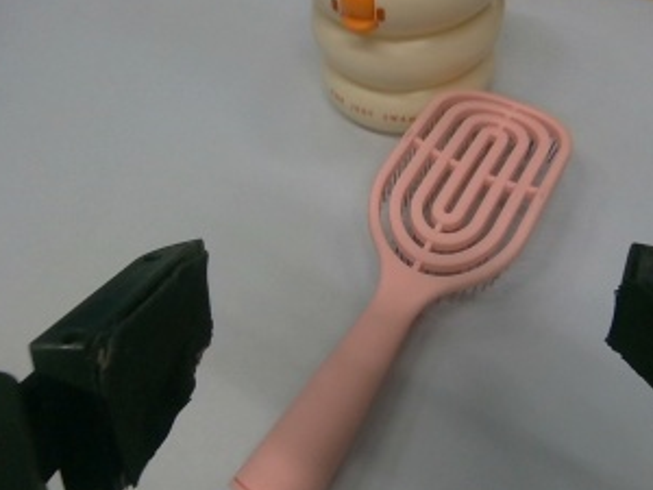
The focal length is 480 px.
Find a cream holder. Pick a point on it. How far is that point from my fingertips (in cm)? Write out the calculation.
Where the fingertips would meet: at (399, 266), depth: about 11.2 cm
Cream holder: at (403, 44), depth: about 22.7 cm
Forward = object depth - fingertip depth = 22.7 - 11.2 = 11.5 cm
Right of the fingertips: about 1.1 cm
Down from the fingertips: about -10.0 cm
Straight-line distance = sqrt(forward^2 + right^2 + down^2) = sqrt(11.5^2 + 1.1^2 + (-10.0)^2) = 15.3 cm
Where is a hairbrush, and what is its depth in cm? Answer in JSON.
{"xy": [451, 210], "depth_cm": 21.4}
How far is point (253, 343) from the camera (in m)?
0.219
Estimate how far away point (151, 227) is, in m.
0.257
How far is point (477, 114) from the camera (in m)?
0.241
